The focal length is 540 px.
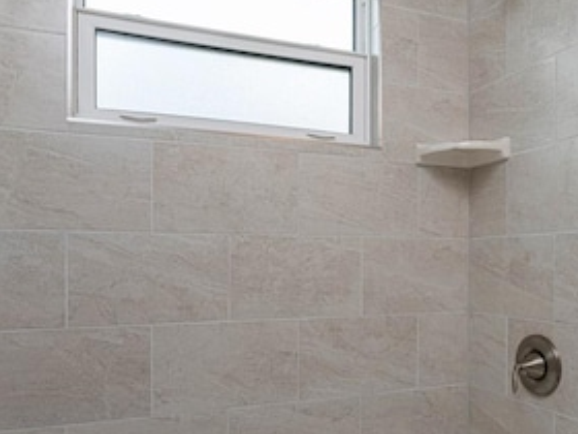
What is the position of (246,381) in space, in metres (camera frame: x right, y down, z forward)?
(-0.11, 0.49, 1.57)

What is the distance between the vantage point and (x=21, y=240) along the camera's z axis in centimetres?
145

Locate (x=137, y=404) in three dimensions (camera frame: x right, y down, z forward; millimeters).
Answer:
(-402, 516, 1499)

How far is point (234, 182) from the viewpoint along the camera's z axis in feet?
5.25

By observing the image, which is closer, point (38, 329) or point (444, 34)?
point (38, 329)

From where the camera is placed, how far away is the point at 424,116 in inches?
70.3

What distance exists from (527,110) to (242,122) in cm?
86

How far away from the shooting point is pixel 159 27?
166 centimetres

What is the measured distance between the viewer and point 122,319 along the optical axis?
1.50m

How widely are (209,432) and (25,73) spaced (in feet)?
3.48

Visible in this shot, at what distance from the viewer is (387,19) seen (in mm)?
1777

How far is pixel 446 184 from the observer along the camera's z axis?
1789 mm

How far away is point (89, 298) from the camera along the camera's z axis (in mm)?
1486

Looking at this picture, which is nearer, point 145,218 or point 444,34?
point 145,218

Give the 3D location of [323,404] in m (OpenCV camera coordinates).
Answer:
(0.11, 0.58, 1.63)

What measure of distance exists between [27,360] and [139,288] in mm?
317

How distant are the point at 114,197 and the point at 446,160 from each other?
1.01 meters

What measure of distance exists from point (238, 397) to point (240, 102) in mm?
890

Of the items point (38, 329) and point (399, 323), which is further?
point (399, 323)

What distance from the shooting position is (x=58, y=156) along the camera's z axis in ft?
4.91

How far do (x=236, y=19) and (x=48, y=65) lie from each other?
56 cm
